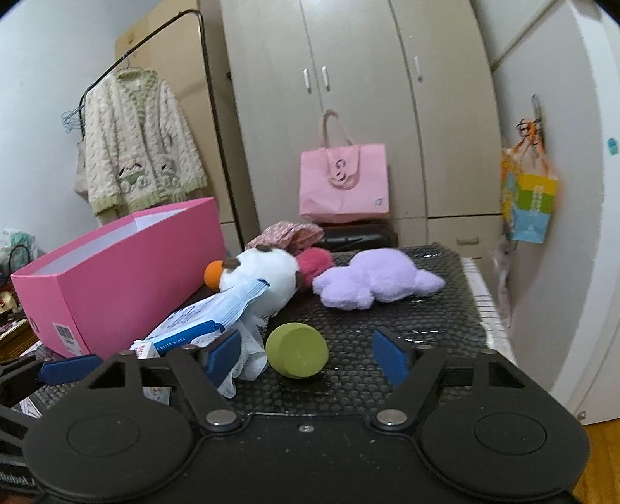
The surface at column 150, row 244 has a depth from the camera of 0.294 m.
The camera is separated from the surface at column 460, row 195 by 0.984 m.
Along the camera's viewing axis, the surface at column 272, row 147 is 1.084 m out.
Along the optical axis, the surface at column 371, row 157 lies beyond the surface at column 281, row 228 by 0.599 m.
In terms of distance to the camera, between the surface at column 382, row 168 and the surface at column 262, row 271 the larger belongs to the surface at column 382, row 168.
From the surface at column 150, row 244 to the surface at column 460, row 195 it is 1.073 m.
